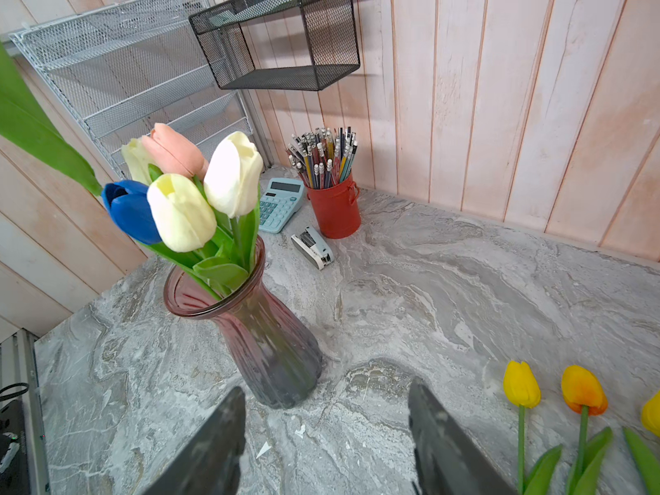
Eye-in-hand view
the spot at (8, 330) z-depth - 62.3 centimeters
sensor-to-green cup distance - Not in the image
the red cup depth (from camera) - 52.9 centimeters
